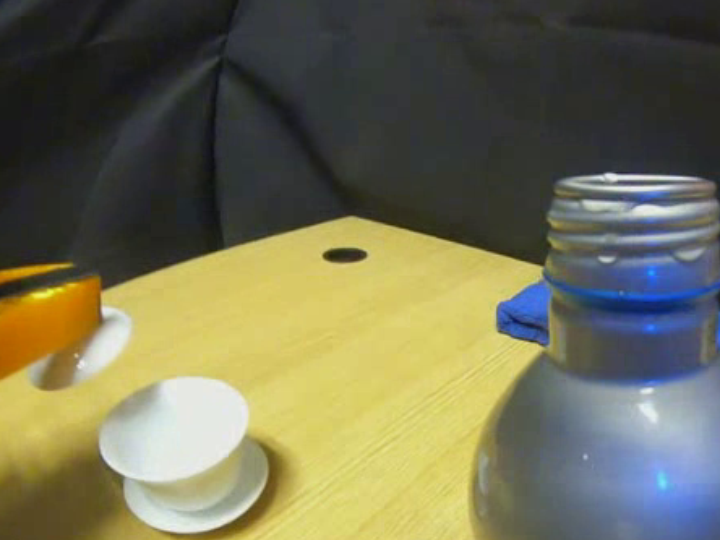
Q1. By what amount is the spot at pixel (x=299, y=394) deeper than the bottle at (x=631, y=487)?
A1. 10.7 inches

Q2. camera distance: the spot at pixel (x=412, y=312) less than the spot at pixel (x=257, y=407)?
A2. no

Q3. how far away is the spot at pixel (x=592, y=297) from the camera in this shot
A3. 2.5 inches

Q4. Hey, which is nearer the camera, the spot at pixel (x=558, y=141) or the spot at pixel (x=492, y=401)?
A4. the spot at pixel (x=492, y=401)

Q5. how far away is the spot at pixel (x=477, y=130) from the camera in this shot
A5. 20.7 inches

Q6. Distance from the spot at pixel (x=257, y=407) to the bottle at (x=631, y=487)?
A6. 11.4 inches

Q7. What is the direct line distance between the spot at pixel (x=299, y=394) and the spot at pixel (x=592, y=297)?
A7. 11.3 inches

